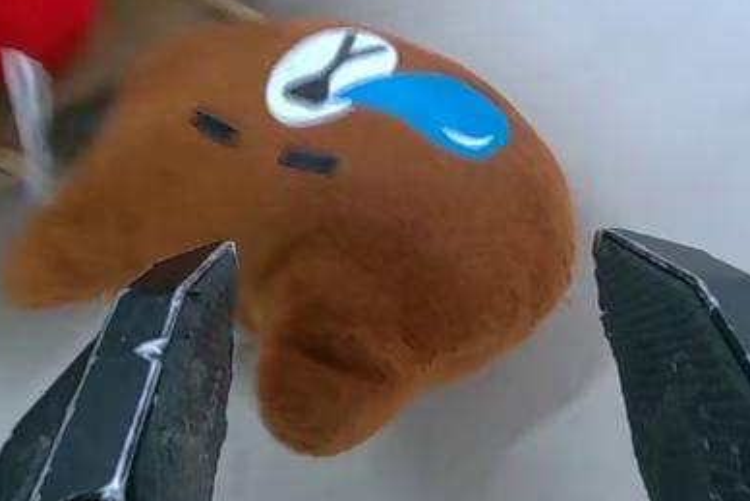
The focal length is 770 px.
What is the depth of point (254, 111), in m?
0.139
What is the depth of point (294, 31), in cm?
15.9
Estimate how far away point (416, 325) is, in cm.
11.9
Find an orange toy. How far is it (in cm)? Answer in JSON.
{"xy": [393, 206], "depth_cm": 12.4}
